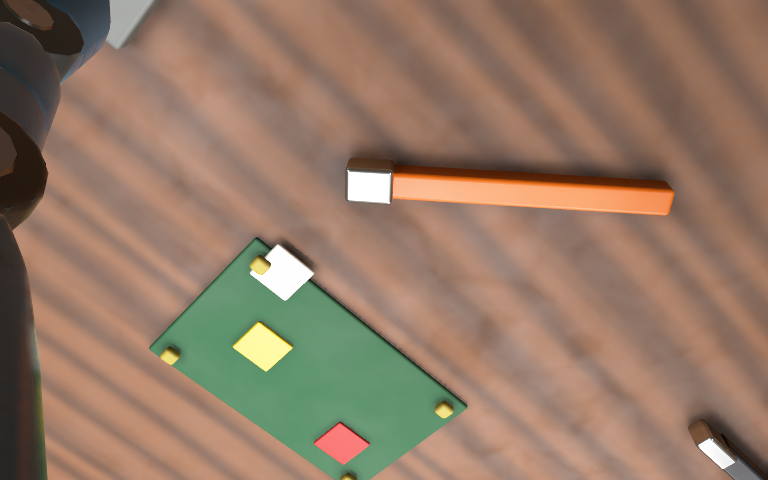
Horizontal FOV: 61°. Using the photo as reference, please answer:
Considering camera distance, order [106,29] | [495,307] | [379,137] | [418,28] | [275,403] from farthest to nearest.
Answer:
[275,403] > [495,307] > [379,137] > [418,28] > [106,29]

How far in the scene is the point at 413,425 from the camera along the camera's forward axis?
0.343 meters

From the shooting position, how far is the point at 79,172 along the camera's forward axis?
0.290 m

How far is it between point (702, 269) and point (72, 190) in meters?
0.286

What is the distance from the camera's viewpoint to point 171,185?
29.1 centimetres

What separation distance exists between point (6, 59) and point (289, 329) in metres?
0.234

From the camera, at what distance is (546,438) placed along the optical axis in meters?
0.346

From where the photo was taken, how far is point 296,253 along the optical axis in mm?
303

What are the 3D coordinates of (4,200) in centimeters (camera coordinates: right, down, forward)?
(-4.5, -0.5, 7.8)

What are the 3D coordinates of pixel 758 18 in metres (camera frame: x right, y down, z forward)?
(0.140, -0.083, 0.244)

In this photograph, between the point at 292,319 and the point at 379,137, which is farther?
the point at 292,319

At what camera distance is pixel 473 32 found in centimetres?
25.3

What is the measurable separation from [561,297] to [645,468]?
0.398 ft

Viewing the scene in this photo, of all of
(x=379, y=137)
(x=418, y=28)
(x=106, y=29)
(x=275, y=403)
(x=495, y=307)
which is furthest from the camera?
(x=275, y=403)

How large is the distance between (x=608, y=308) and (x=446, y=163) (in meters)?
0.106

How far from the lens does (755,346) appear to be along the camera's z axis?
1.022ft

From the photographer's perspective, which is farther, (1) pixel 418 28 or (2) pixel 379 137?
(2) pixel 379 137

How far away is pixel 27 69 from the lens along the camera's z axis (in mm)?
100

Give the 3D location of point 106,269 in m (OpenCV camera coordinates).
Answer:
(-0.133, 0.014, 0.313)

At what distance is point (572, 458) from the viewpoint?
1.153ft

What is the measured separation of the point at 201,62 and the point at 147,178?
0.196 feet

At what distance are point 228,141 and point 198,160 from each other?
1.7cm
